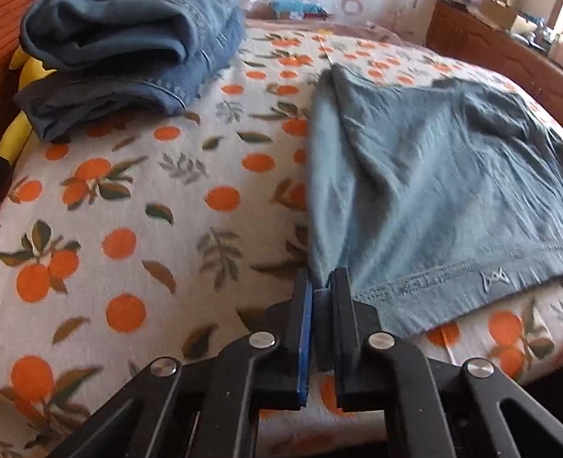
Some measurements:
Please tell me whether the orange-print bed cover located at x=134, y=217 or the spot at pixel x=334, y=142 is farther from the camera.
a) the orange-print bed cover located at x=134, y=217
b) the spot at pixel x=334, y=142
b) the spot at pixel x=334, y=142

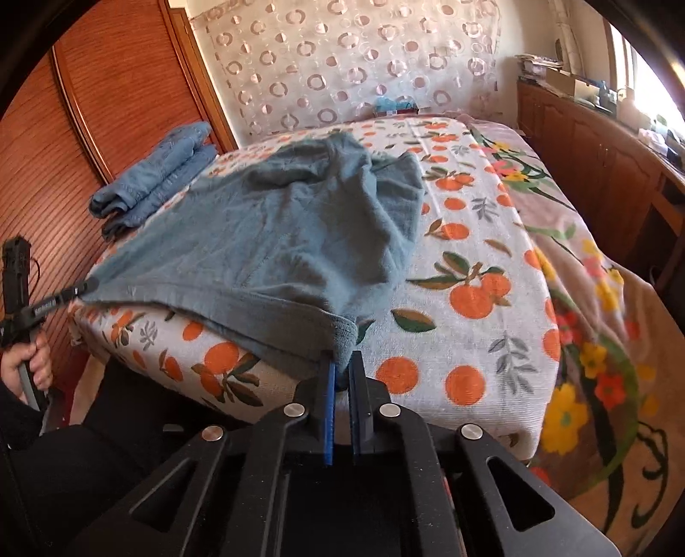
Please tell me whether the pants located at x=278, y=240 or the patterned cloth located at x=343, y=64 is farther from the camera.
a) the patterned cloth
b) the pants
a) the patterned cloth

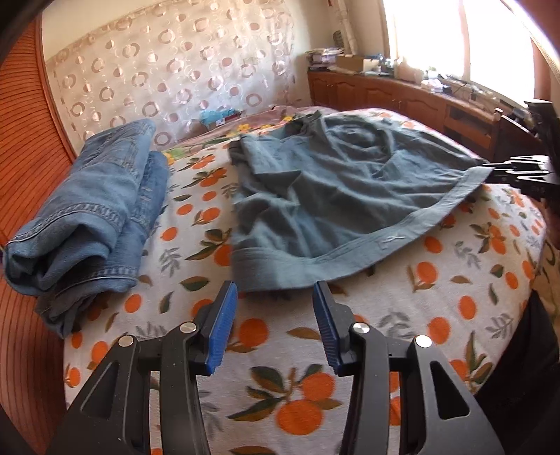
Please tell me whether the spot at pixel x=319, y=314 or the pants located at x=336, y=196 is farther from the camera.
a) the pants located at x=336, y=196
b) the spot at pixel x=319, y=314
a) the pants located at x=336, y=196

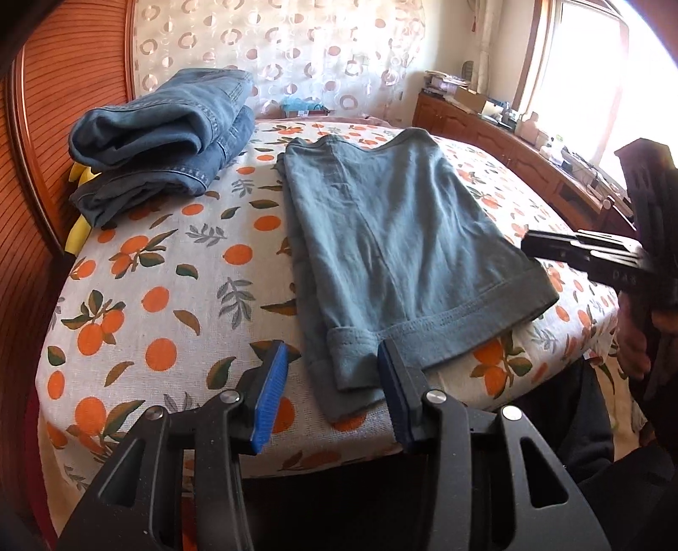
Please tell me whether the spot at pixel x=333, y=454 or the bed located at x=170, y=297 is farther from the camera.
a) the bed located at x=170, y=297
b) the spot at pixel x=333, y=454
a) the bed located at x=170, y=297

